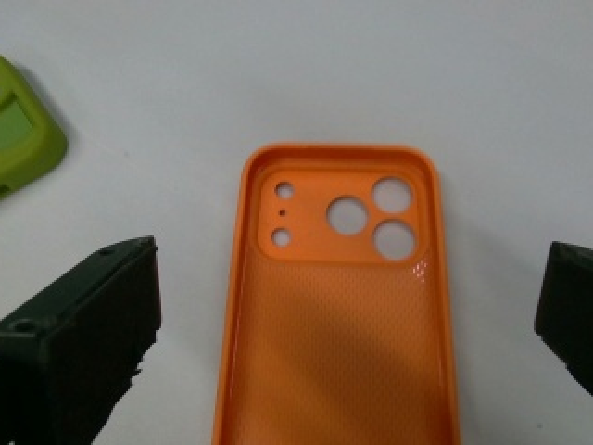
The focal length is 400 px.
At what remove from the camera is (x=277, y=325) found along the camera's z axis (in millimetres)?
144

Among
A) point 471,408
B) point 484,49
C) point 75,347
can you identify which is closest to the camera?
point 75,347

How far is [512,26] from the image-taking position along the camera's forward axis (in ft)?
0.640

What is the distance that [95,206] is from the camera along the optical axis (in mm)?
170

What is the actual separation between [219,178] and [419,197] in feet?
0.272

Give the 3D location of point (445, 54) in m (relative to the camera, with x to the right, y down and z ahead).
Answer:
(0.072, -0.081, 0.191)

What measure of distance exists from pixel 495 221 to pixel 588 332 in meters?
0.086

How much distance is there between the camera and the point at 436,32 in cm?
19.7

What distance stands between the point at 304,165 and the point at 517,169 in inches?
3.47

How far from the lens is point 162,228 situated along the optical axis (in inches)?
6.45

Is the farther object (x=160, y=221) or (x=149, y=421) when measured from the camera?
(x=160, y=221)

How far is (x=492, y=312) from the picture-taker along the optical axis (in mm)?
142

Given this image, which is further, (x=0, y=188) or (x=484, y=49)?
(x=484, y=49)

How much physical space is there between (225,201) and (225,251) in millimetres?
22

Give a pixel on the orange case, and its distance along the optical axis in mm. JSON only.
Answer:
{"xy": [338, 314], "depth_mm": 144}

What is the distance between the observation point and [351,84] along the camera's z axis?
0.187 m

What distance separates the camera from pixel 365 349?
138 mm

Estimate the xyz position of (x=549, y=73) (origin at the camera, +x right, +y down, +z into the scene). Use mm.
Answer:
(117, -69, 182)
